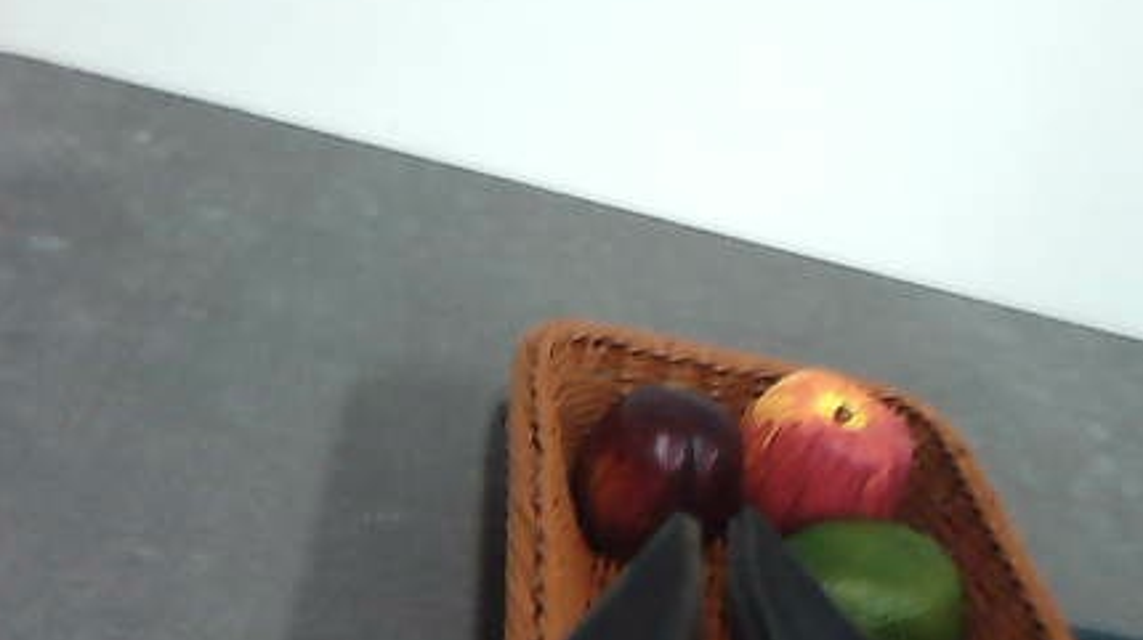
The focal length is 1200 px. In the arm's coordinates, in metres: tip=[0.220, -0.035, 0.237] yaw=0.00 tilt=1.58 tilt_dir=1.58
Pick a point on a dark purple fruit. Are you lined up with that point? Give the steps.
Dark purple fruit: pixel (657, 458)
Where the gripper would land, going straight down: below the image
Error right in the image ≈ 0.021 m
Error up in the image ≈ 0.277 m
Image right, in the arm's axes = (cos(yaw), sin(yaw)) = (cos(0.00), sin(0.00)) = (1.000, 0.000)
Image up, in the arm's axes = (-sin(yaw), cos(yaw)) = (0.000, 1.000)
Move = error right * image right + error up * image up = 0.021 * (1.000, 0.000) + 0.277 * (0.000, 1.000) = (0.021, 0.277) m
Goal = tip + move = (0.220, -0.035) + (0.021, 0.277) = (0.241, 0.242) m
Distance to move = sqrt(0.021^2 + 0.277^2) = 0.278 m
Lined up (within 0.02 m)? 0.278 >= 0.02, so no
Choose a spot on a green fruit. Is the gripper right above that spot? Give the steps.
Green fruit: pixel (883, 585)
Where the gripper would land, going straight down: below the image
Error right in the image ≈ 0.105 m
Error up in the image ≈ 0.245 m
Image right, in the arm's axes = (cos(yaw), sin(yaw)) = (cos(0.00), sin(0.00)) = (1.000, 0.000)
Image up, in the arm's axes = (-sin(yaw), cos(yaw)) = (0.000, 1.000)
Move = error right * image right + error up * image up = 0.105 * (1.000, 0.000) + 0.245 * (0.000, 1.000) = (0.105, 0.245) m
Goal = tip + move = (0.220, -0.035) + (0.105, 0.245) = (0.325, 0.210) m
Distance to move = sqrt(0.105^2 + 0.245^2) = 0.267 m
Lined up (within 0.02 m)? 0.267 >= 0.02, so no
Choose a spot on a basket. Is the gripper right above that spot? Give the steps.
Basket: pixel (543, 500)
Where the gripper would land, going straight down: below the image
Error right in the image ≈ -0.015 m
Error up in the image ≈ 0.231 m
Image right, in the arm's axes = (cos(yaw), sin(yaw)) = (cos(0.00), sin(0.00)) = (1.000, 0.000)
Image up, in the arm's axes = (-sin(yaw), cos(yaw)) = (0.000, 1.000)
Move = error right * image right + error up * image up = -0.015 * (1.000, 0.000) + 0.231 * (0.000, 1.000) = (-0.015, 0.231) m
Goal = tip + move = (0.220, -0.035) + (-0.015, 0.231) = (0.205, 0.196) m
Distance to move = sqrt((-0.015)^2 + 0.231^2) = 0.231 m
Lined up (within 0.02 m)? 0.231 >= 0.02, so no
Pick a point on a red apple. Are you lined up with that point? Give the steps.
Red apple: pixel (828, 447)
Where the gripper would land, going straight down: below the image
Error right in the image ≈ 0.082 m
Error up in the image ≈ 0.294 m
Image right, in the arm's axes = (cos(yaw), sin(yaw)) = (cos(0.00), sin(0.00)) = (1.000, 0.000)
Image up, in the arm's axes = (-sin(yaw), cos(yaw)) = (0.000, 1.000)
Move = error right * image right + error up * image up = 0.082 * (1.000, 0.000) + 0.294 * (0.000, 1.000) = (0.082, 0.294) m
Goal = tip + move = (0.220, -0.035) + (0.082, 0.294) = (0.302, 0.259) m
Distance to move = sqrt(0.082^2 + 0.294^2) = 0.305 m
Lined up (within 0.02 m)? 0.305 >= 0.02, so no
